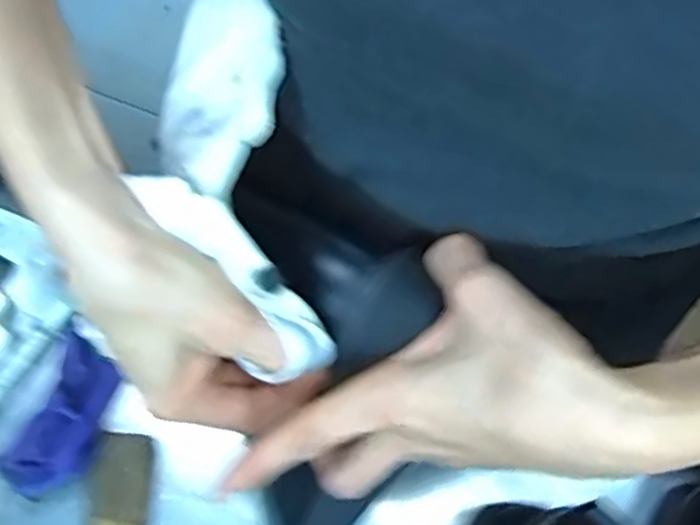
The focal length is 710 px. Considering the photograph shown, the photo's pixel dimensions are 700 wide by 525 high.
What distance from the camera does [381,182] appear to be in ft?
1.020

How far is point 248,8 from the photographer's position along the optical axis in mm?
321

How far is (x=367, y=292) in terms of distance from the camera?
0.298m

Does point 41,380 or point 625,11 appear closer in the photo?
point 625,11

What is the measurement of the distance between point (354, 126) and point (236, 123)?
1.99 inches

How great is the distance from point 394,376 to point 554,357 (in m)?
0.062

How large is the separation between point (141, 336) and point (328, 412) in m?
0.079

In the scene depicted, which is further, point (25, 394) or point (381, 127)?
point (25, 394)

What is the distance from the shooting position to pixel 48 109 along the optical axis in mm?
267

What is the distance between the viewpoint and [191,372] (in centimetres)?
28.9

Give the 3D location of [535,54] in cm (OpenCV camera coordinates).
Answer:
(4.9, -5.5, 18.7)

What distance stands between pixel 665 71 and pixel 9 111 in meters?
0.223

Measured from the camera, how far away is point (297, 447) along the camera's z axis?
11.19 inches

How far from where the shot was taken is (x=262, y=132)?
0.950ft

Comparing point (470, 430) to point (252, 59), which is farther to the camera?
point (252, 59)

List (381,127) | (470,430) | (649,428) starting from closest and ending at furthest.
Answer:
(649,428) < (470,430) < (381,127)

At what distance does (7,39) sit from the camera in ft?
0.861

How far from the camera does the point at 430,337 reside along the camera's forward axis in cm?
27.5

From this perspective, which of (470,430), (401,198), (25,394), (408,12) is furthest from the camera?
(25,394)

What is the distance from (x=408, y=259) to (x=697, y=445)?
124 mm

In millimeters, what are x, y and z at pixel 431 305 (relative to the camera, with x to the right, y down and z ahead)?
(32, 17, 283)

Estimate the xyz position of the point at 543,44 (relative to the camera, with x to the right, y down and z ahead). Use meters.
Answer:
(0.051, -0.057, 0.184)
